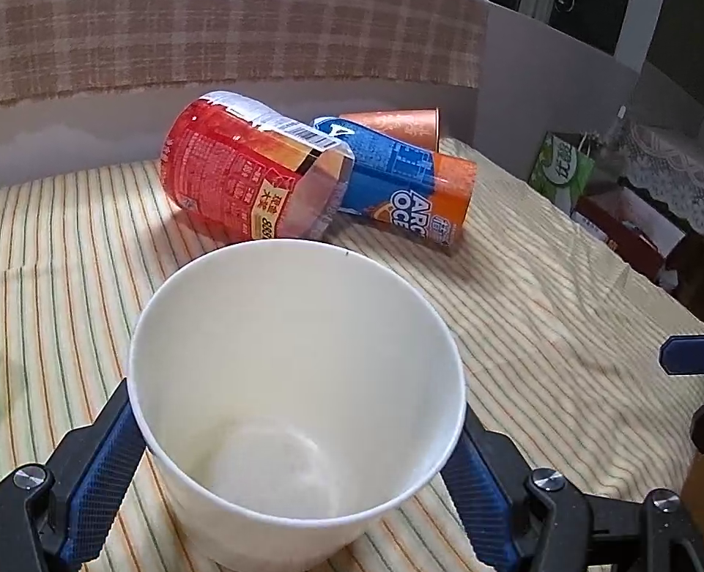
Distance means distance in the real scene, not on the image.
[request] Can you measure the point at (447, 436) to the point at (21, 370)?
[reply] Roughly 18.3 centimeters.
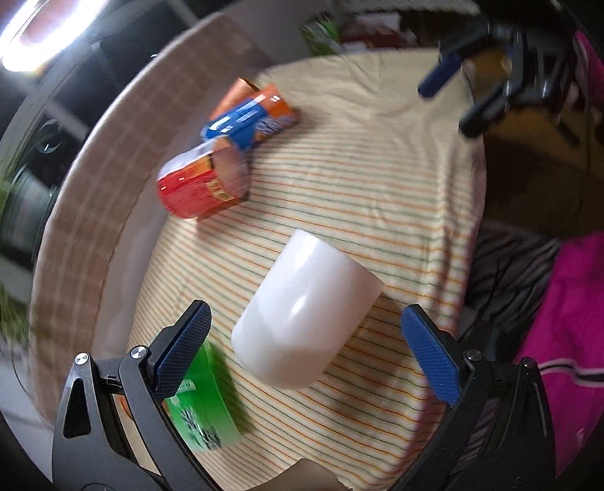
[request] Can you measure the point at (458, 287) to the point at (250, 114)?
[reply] Roughly 28.9 centimeters.
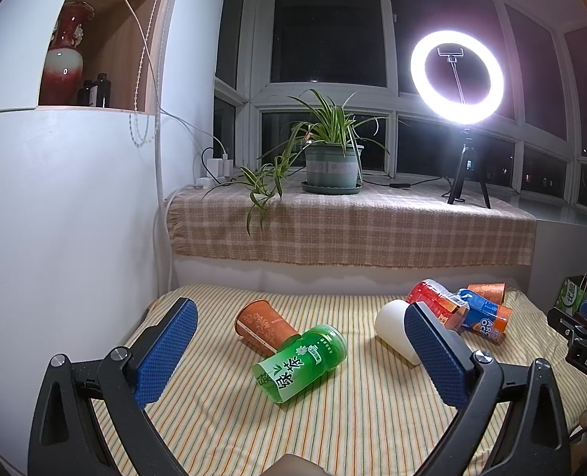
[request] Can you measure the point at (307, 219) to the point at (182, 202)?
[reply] Roughly 27.1 centimeters.
